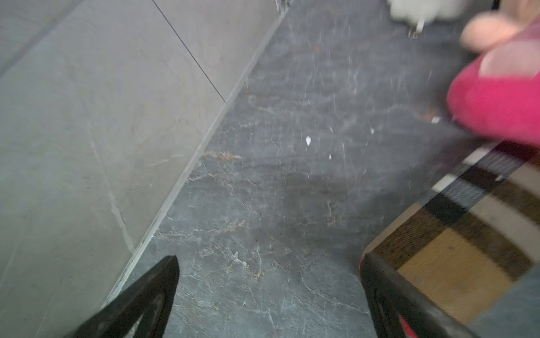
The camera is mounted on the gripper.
Should the hand be moved left or right to match up with the brown-and-tan plaid oblong case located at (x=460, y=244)? Right
In gripper-forward terms, how far away is the brown-and-tan plaid oblong case from the tips? 1.0 in
